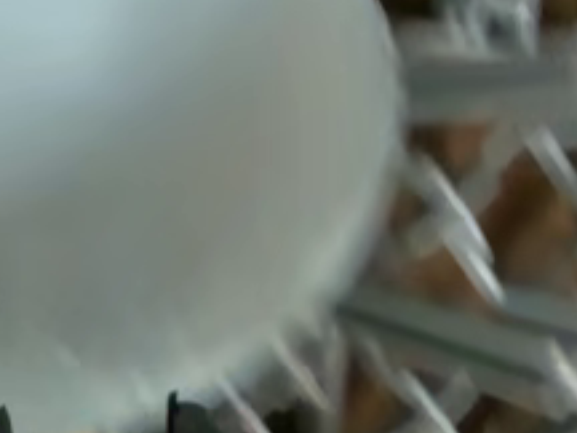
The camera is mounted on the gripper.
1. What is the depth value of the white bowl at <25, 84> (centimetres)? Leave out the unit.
11.1
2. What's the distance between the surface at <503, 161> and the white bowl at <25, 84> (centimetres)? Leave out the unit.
16.9
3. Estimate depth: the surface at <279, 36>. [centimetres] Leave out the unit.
12.3
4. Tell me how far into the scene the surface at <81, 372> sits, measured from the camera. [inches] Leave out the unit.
4.9
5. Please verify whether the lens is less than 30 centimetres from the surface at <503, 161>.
Yes.
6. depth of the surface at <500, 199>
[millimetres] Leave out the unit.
259
